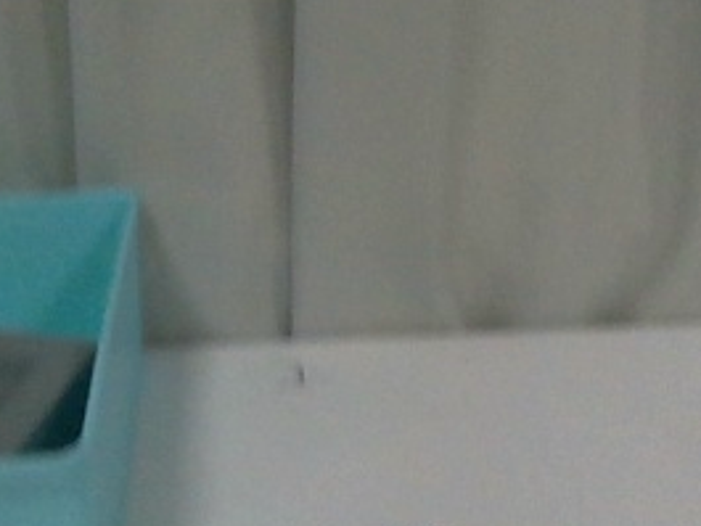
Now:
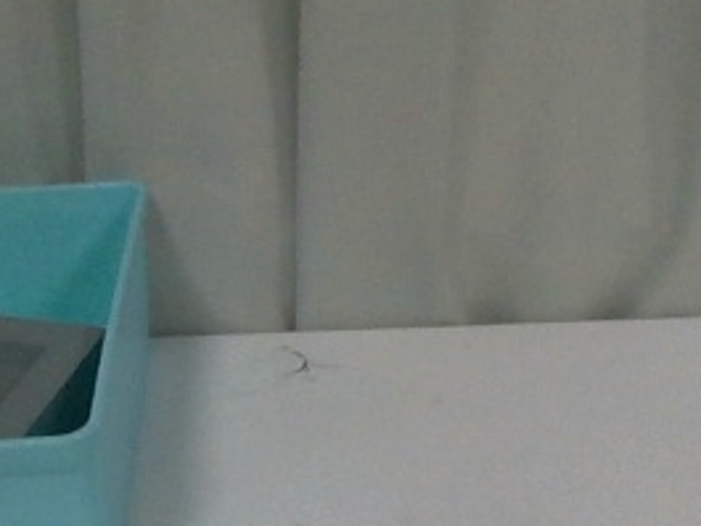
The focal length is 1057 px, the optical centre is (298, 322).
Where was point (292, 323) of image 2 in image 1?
[287, 334]
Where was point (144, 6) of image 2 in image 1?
[136, 13]
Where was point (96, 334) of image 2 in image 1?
[88, 346]
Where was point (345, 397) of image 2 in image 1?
[342, 409]
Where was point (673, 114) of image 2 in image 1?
[672, 120]
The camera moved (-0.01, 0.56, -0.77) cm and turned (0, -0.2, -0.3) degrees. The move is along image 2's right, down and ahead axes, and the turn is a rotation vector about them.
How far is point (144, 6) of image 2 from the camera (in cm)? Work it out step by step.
Match in image 1: (136, 13)
Lens distortion: small
With the camera's turn undone = (136, 13) rotated by (0, 0.2, 0.3) degrees = (141, 12)
Shift in y = 12 - 6 = 6 px, too small to triangulate
Depth by eye ≈ 52.2 cm
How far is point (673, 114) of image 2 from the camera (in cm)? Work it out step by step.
Match in image 1: (672, 120)
Lens distortion: small
With the camera's turn undone = (672, 120) rotated by (0, 0.2, 0.3) degrees = (677, 122)
Shift in y = 122 - 114 = 8 px, too small to triangulate
Depth by eye ≈ 57.2 cm
